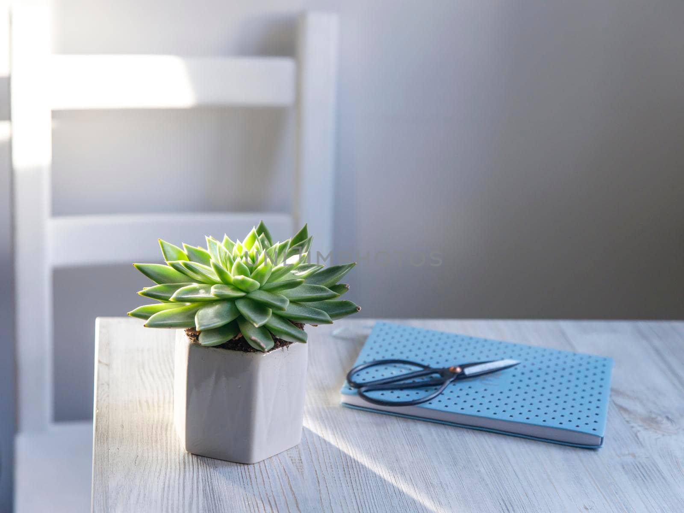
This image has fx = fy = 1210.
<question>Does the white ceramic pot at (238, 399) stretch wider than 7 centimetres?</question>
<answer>yep</answer>
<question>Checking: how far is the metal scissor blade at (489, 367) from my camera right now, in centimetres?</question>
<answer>96.0</answer>
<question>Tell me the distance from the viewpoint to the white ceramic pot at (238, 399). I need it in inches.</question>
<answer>32.1</answer>
